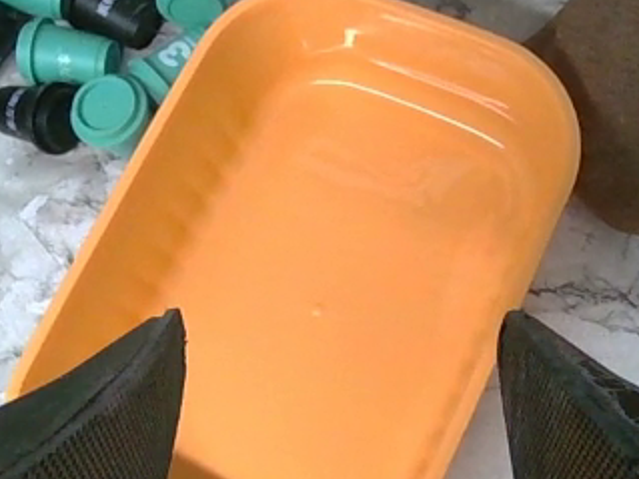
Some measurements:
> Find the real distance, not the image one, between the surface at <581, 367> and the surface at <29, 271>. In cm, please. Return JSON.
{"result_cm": 33.4}
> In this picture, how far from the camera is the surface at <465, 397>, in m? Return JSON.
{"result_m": 0.269}
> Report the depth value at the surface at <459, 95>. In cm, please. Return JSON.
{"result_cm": 34.9}
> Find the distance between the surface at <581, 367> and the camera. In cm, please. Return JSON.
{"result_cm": 11.2}
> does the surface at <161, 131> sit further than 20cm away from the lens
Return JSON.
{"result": true}
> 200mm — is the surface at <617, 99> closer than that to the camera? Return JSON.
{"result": false}
